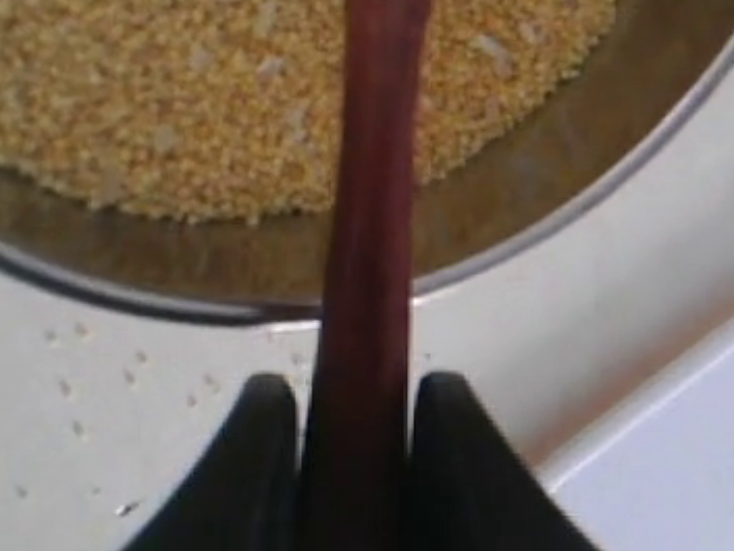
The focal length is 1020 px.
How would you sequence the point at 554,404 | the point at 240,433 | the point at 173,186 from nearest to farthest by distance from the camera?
the point at 240,433, the point at 173,186, the point at 554,404

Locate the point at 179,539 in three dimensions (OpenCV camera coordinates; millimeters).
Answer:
(-15, 21, 83)

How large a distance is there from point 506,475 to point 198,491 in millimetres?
27

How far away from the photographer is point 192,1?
0.12 metres

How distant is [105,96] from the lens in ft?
0.39

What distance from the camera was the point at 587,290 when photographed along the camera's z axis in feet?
0.80

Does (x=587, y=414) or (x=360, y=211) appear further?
(x=587, y=414)

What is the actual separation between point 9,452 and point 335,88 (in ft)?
0.33

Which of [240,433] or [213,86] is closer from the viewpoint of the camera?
[240,433]

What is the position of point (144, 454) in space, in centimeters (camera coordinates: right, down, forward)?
(-4.4, 3.5, 20.6)

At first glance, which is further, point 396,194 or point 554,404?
point 554,404

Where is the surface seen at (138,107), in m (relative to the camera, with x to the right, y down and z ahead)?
(-0.027, -0.020, 0.121)

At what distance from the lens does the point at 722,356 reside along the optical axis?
0.27 meters

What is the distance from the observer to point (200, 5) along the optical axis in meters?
0.12

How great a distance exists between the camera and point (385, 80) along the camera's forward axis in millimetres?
104

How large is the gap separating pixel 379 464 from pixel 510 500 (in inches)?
0.61

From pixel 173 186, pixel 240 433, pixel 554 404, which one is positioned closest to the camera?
pixel 240 433

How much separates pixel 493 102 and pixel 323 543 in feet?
0.23

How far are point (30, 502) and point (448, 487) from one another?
12.9 cm

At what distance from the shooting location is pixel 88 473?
0.20 m

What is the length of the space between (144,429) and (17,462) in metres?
0.02

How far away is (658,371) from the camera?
0.867ft

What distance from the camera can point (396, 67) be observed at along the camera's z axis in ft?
0.34
